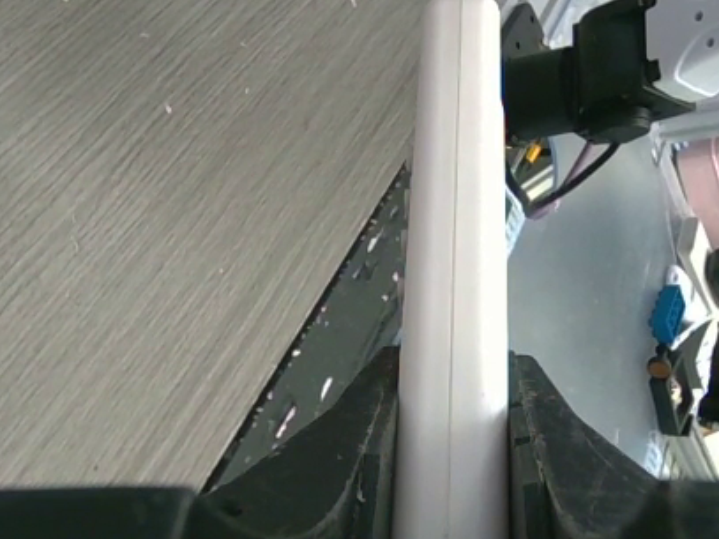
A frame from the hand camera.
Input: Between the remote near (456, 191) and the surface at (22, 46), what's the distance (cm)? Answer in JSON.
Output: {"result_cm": 24.6}
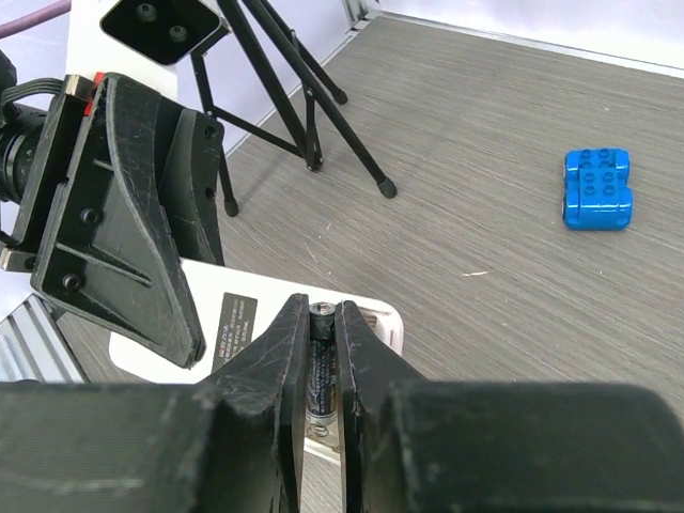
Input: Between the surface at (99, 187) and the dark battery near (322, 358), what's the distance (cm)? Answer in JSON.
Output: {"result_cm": 13.3}
